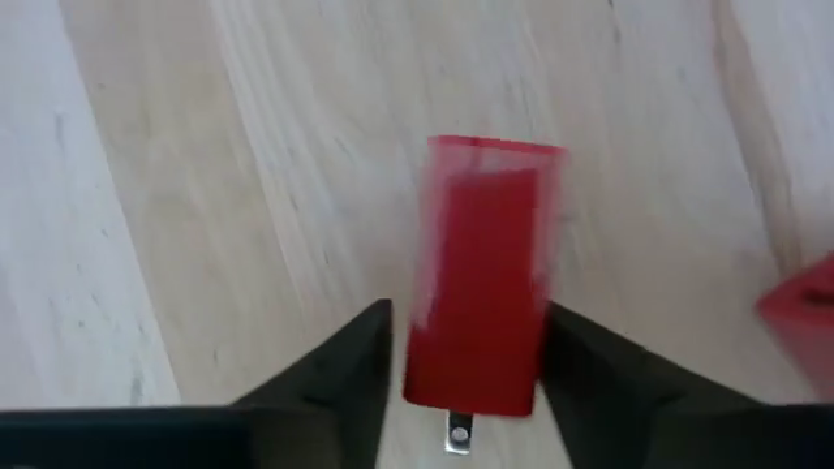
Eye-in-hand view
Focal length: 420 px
Prompt: Find the true width of the glossy red block at (493,177).
1: 1.6 cm
2: 2.7 cm
Response: 2

Prompt: Sanity check: how long is the glossy red block at (493,177) really?
1: 3.1 cm
2: 5.7 cm
Response: 2

